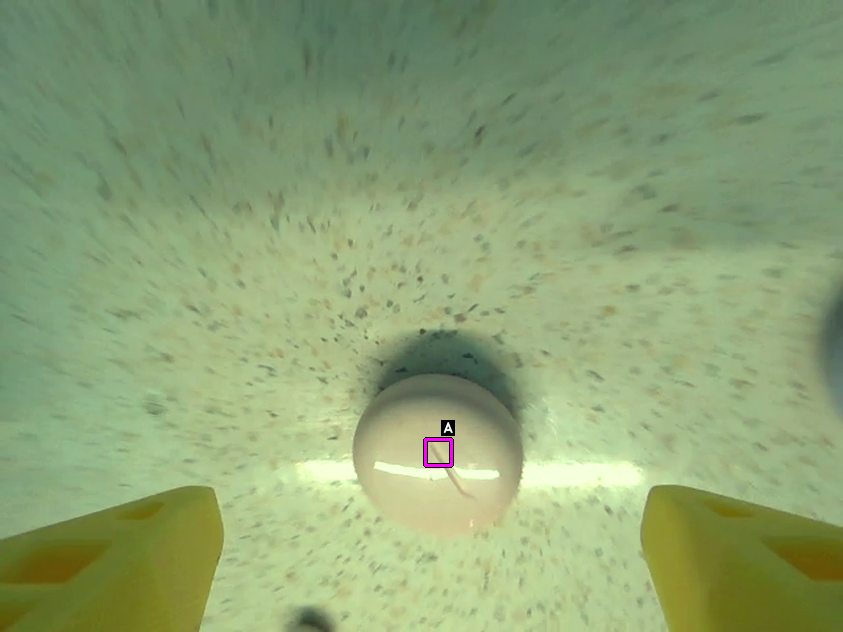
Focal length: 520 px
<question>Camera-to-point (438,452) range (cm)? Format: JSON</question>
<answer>{"value_cm": 13.9}</answer>
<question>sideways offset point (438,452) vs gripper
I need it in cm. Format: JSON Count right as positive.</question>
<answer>{"right_cm": 0.2}</answer>
